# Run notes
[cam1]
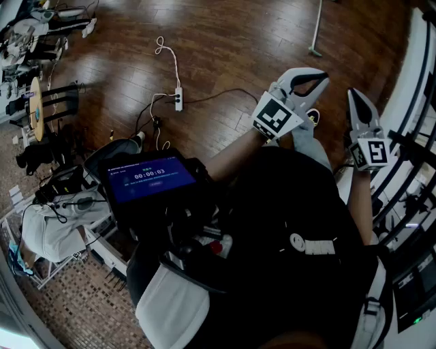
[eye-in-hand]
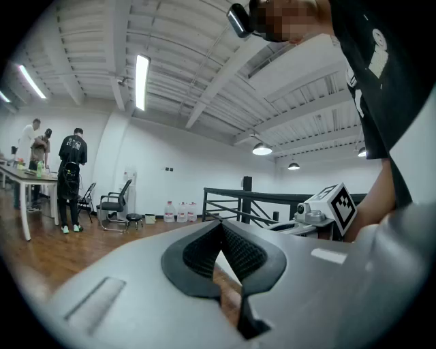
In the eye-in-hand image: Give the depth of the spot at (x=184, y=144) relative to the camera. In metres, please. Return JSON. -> {"answer_m": 2.79}
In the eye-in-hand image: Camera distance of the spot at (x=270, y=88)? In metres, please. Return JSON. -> {"answer_m": 1.28}
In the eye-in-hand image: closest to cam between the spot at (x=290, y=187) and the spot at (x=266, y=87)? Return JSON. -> {"answer": "spot at (x=266, y=87)"}
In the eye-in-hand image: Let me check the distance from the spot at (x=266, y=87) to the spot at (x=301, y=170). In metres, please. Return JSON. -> {"answer_m": 4.60}
